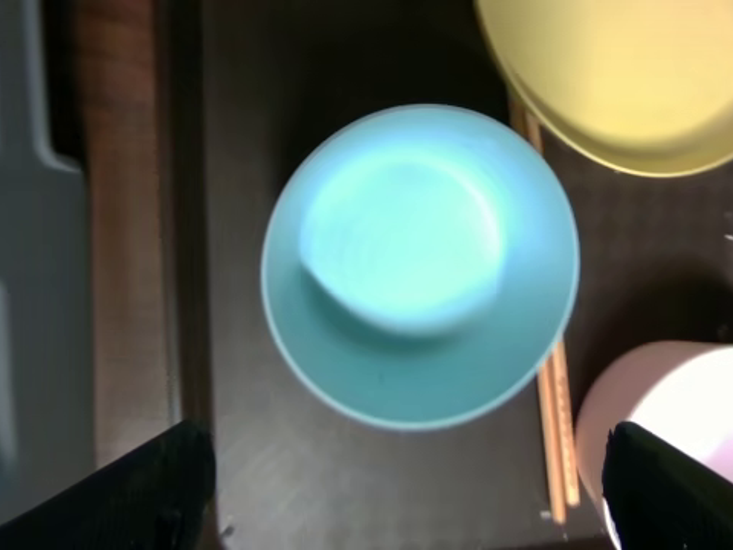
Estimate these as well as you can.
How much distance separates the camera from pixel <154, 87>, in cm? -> 20.0
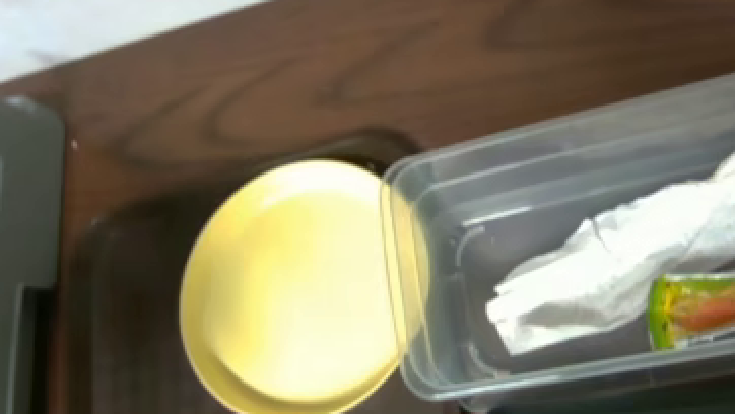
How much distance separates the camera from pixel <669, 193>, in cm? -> 38.3
